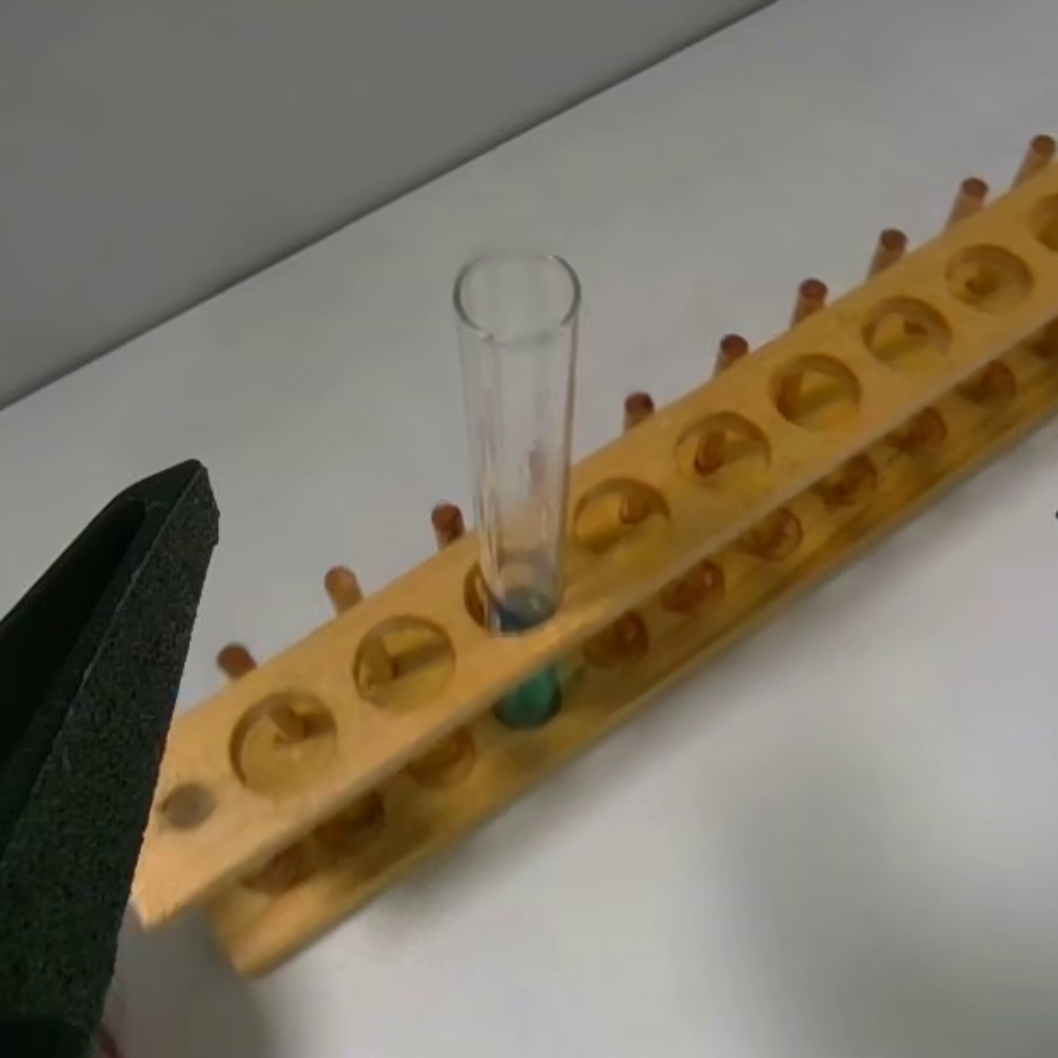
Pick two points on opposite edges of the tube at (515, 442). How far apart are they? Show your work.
Actual span ≈ 1.6 cm
Edge pixels: (471, 442), (571, 442)
Span in pixels = 571 − 471 = 100 px
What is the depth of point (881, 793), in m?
0.30
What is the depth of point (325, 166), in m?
0.39
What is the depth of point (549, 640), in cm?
23.5
